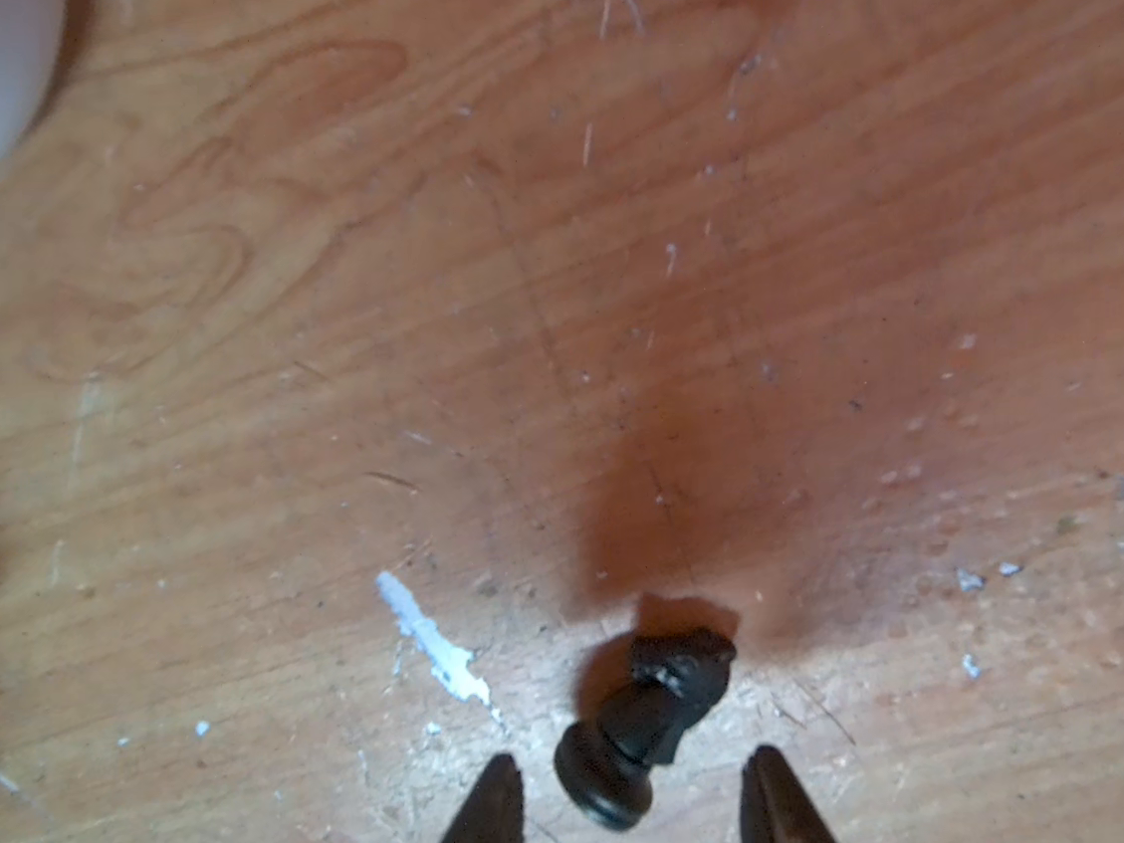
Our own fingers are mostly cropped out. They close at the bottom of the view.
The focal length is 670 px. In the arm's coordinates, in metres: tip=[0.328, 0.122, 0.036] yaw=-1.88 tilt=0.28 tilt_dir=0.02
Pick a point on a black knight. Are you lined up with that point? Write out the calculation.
Black knight: pixel (660, 703)
Spot straight below the gripper: (649, 728)
Gap right in the image ≈ 0.001 m
Gap up in the image ≈ 0.003 m
Image right, in the arm's axes = (cos(yaw), sin(yaw)) = (cos(-1.88), sin(-1.88)) = (-0.304, -0.953)
Image up, in the arm's axes = (-sin(yaw), cos(yaw)) = (0.953, -0.304)
Move = gap right × image right + gap up × image up = 0.001 × (-0.304, -0.953) + 0.003 × (0.953, -0.304) = (0.003, -0.002) m
New position = tip + move = (0.328, 0.122) + (0.003, -0.002) = (0.331, 0.120) m
Length of the move = √(0.003² + (-0.002)²) = 0.004 m
Lined up (within 0.02 m)? 0.004 < 0.02, so yes
